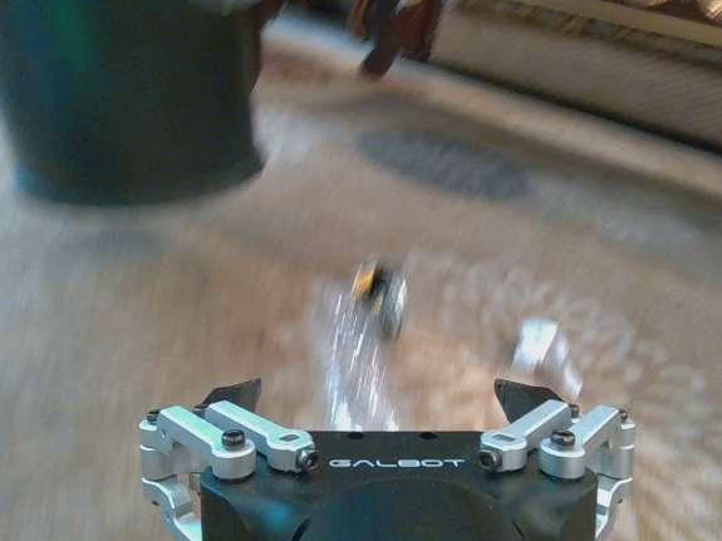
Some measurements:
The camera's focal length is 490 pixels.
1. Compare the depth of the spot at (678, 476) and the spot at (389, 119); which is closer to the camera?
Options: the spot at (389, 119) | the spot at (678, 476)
the spot at (678, 476)
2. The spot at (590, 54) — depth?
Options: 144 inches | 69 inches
69 inches
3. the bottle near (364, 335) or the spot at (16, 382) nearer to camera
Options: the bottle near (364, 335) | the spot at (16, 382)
the spot at (16, 382)
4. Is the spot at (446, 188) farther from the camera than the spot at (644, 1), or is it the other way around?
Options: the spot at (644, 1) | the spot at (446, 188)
the spot at (446, 188)
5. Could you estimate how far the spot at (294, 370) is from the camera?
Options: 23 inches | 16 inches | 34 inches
16 inches
